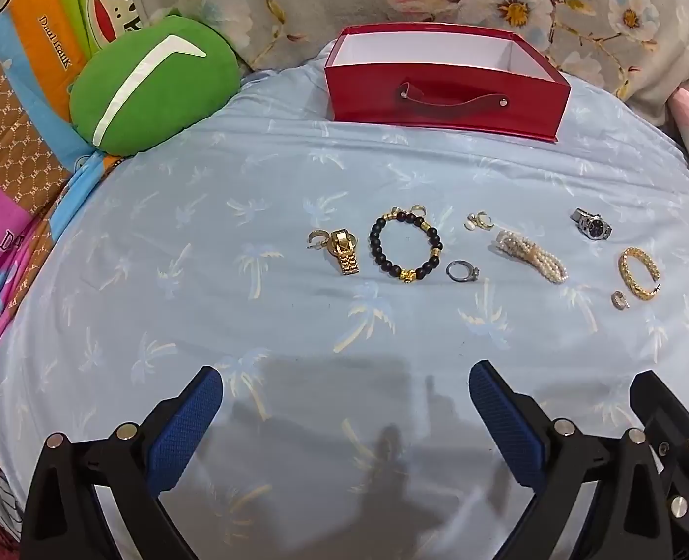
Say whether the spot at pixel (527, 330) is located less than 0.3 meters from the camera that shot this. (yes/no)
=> yes
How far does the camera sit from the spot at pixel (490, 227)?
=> 0.238 meters
